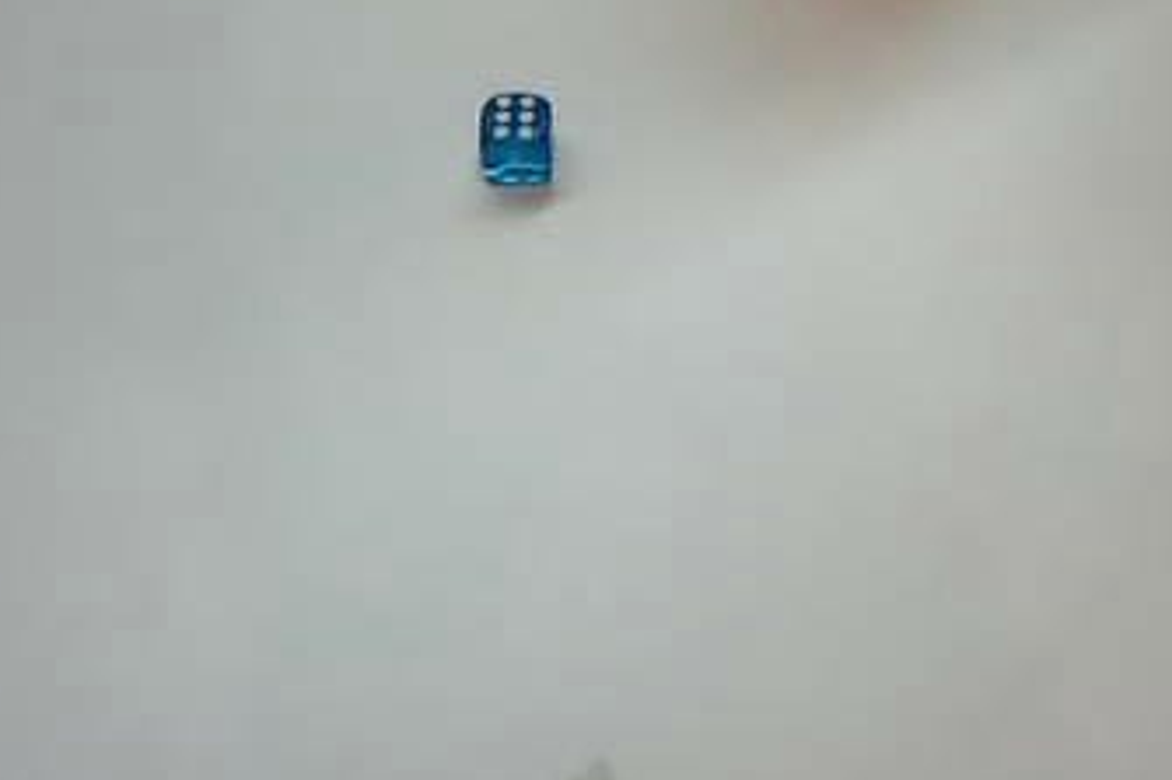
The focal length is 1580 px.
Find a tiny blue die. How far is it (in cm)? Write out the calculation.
Location: (512, 124)
Opposite edges: (516, 92), (516, 187)
Size in the image = 187 − 92 = 95 px
Actual size ≈ 1.6 cm
Distance = focal length × actual size / size in the image = 1580 × 1.6 / 95 = 26.6 cm
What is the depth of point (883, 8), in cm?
29.6
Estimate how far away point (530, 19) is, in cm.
29.0
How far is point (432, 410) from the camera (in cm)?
24.3
